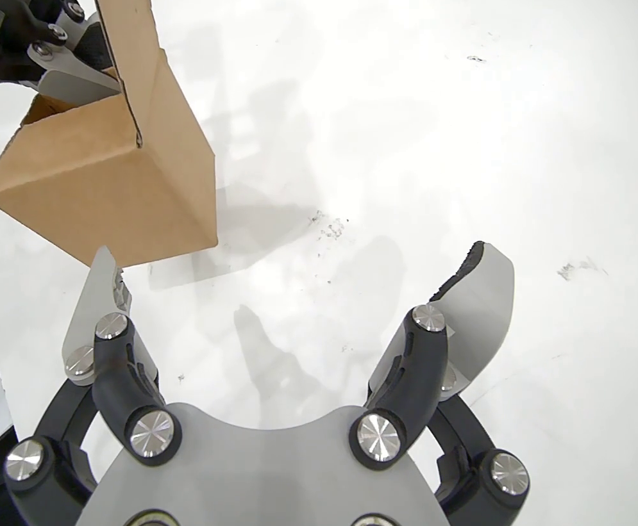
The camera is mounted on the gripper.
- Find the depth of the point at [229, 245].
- Roughly 21.5 centimetres.
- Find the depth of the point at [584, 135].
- Roughly 19.8 centimetres.
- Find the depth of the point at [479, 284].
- Roughly 8.4 centimetres.
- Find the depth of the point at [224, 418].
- Roughly 19.0 centimetres.
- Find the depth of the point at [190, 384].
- Roughly 19.7 centimetres.
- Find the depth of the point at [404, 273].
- Roughly 19.5 centimetres.
